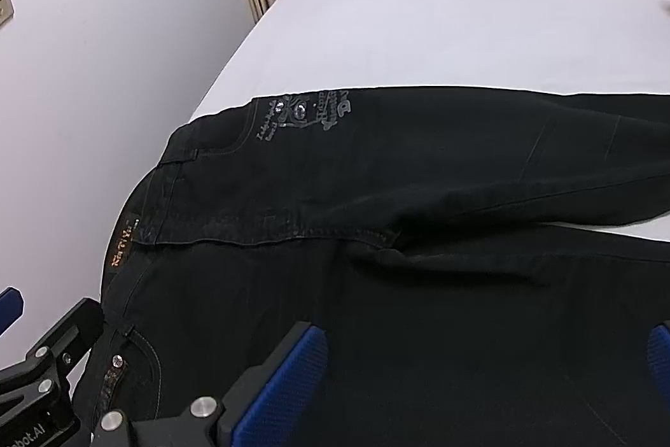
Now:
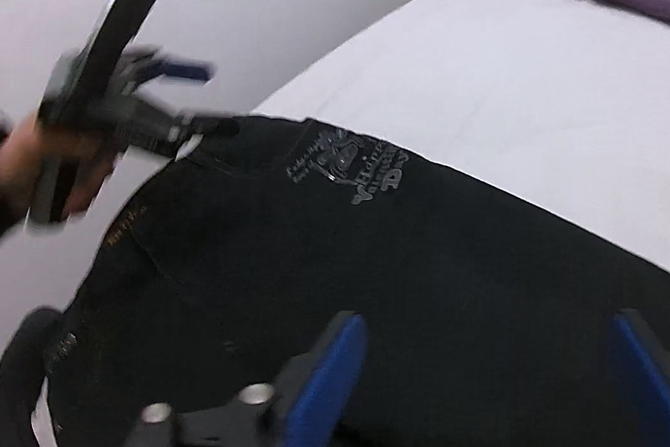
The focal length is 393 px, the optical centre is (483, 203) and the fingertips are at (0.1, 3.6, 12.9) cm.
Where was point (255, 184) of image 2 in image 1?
[236, 154]
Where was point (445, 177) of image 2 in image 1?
[380, 93]
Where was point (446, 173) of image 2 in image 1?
[379, 91]
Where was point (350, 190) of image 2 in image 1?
[317, 126]
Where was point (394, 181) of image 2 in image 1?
[346, 107]
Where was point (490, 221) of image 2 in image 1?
[427, 102]
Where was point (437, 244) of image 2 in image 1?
[401, 125]
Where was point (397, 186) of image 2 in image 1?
[350, 110]
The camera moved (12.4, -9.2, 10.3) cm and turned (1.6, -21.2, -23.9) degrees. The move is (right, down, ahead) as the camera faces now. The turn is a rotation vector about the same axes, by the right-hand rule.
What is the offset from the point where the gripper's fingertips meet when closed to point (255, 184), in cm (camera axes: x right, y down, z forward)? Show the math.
Same point in image 1: (236, 154)
Lens distortion: large, but it mostly cancels out here
Corrected for the turn = (236, 154) rotated by (-1.6, 21.2, 23.9) degrees = (436, 115)
Disparity in x = 436 − 255 = 181 px
Pixels from centre = 436 − 483 = -47 px
Depth = (focal length × move right − pixels from centre × move ahead) ÷ disparity = (393 × 12.4 − (-47) × 10.3) ÷ 181 = (4873.2 − (-484.1)) ÷ 181 = 5357.3 ÷ 181 = 29.6 cm
Right of the camera ≈ -19.6 cm
Down from the camera ≈ -1.6 cm
Offset = (right, down, depth) − fingertips = (-19.6, -1.6, 29.6) − (0.1, 3.6, 12.9) = (-19.7, -5.2, 16.7) cm
Is that point where the fingertips would close? no
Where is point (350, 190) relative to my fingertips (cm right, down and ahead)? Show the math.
Same point in image 1: (317, 126)
Lens distortion: large, but it mostly cancels out here
Corrected for the turn = (317, 126) rotated by (-1.6, 21.2, 23.9) degrees = (507, 114)
Disparity in x = 507 − 350 = 157 px
Pixels from centre = 507 − 483 = 24 px
Depth = (focal length × move right − pixels from centre × move ahead) ÷ disparity = (393 × 12.4 − 24 × 10.3) ÷ 157 = (4873.2 − 247.2) ÷ 157 = 4626 ÷ 157 = 29.5 cm
Right of the camera ≈ -10.4 cm
Down from the camera ≈ -1.0 cm
Offset = (right, down, depth) − fingertips = (-10.4, -1.0, 29.5) − (0.1, 3.6, 12.9) = (-10.5, -4.6, 16.6) cm
Is that point where the fingertips would close? no
